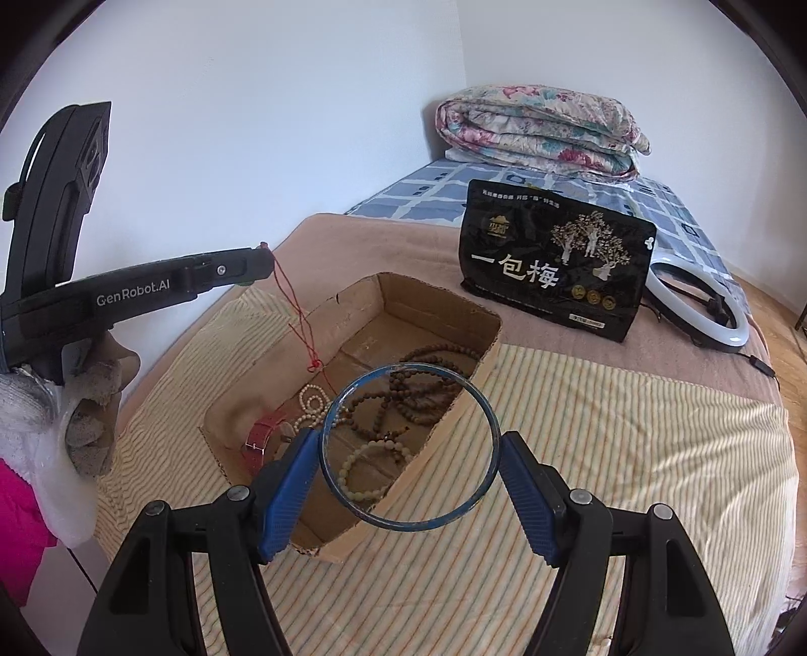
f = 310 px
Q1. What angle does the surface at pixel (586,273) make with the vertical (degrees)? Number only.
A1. 30

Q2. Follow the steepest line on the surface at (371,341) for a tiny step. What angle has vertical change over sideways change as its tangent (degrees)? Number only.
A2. 2

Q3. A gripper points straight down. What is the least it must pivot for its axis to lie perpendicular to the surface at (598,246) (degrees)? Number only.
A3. 79

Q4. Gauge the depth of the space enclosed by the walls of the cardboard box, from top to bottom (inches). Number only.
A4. 2

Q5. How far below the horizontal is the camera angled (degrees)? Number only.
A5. 44

